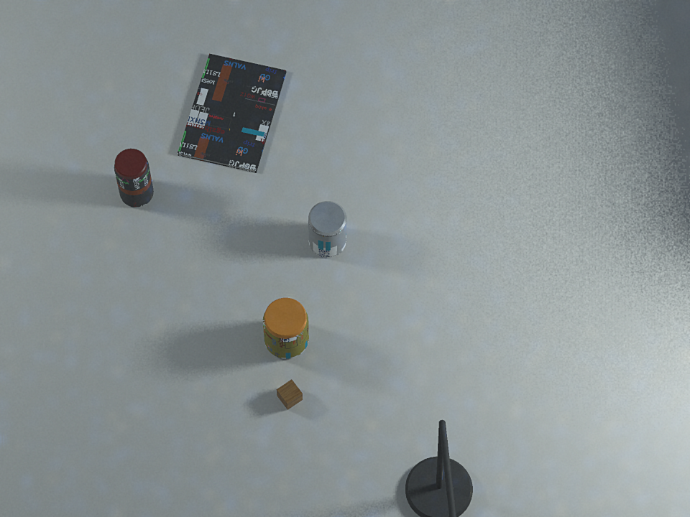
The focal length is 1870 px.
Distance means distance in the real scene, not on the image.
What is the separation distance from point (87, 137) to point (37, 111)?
0.120 meters

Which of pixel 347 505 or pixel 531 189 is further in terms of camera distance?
pixel 531 189

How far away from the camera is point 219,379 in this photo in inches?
140.69

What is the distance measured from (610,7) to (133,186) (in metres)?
1.085

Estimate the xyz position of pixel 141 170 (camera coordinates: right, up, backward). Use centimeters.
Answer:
(-39.3, 17.0, -360.8)

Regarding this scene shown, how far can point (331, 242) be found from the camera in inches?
142.35

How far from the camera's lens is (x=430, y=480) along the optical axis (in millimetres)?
3474

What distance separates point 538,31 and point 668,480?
0.998 meters

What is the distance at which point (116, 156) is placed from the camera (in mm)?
3622

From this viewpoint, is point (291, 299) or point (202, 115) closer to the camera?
point (291, 299)

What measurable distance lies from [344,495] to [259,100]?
0.851 metres

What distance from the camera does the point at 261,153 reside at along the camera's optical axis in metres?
3.767

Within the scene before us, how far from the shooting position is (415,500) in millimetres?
3458

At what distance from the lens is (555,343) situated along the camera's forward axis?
361.1 centimetres

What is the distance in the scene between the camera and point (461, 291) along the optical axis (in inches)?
143.91

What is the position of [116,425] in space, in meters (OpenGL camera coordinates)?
(-0.431, -0.316, -3.533)

